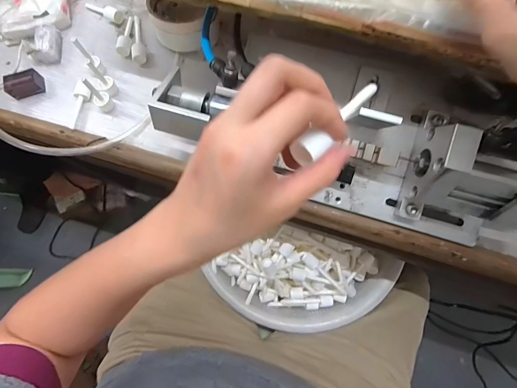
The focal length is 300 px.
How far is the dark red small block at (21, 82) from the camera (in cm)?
38.5
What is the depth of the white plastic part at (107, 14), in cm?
41.4
